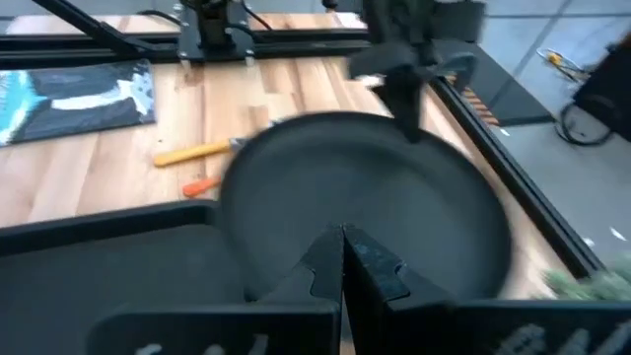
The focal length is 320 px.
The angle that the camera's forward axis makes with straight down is 39°.
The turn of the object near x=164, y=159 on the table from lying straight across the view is 25°.
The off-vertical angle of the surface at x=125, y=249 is 88°.
